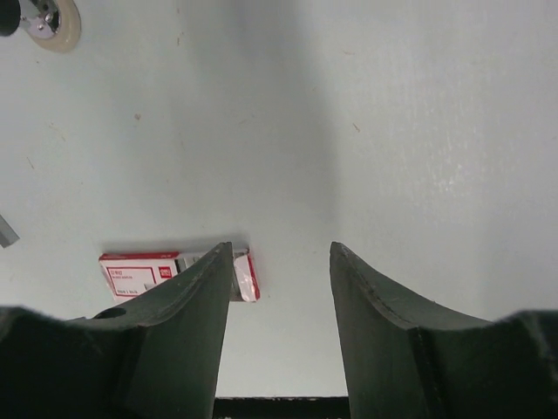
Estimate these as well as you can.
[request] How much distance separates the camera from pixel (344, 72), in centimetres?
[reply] Looks like 19.2 cm.
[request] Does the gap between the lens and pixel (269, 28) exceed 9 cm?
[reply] Yep.
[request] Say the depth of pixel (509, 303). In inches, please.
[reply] The depth is 8.5 in.
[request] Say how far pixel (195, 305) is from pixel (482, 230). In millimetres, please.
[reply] 185 mm
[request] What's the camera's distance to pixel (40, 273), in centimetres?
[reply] Depth: 30.3 cm.
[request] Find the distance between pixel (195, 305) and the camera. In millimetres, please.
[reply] It's about 89 mm away.
